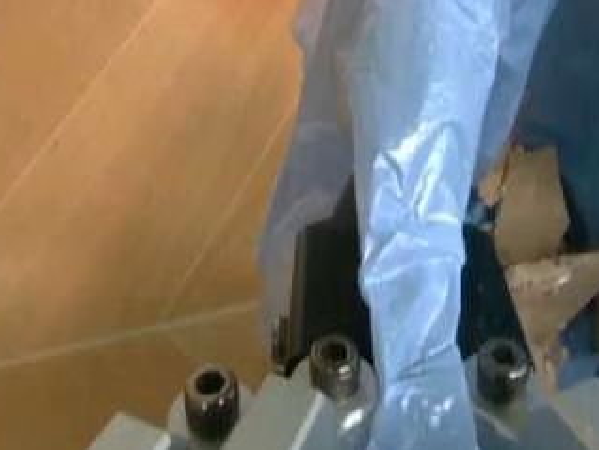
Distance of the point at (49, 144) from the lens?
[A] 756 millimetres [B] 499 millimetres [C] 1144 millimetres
B
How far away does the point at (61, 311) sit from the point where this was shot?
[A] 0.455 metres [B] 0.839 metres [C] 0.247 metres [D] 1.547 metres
A
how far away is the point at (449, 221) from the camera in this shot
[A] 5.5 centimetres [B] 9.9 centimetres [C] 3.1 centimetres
B
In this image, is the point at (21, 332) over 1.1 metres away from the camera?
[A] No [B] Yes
A
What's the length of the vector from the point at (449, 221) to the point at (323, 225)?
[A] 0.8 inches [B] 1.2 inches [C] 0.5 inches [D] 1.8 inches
B
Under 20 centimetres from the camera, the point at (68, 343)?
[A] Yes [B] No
B
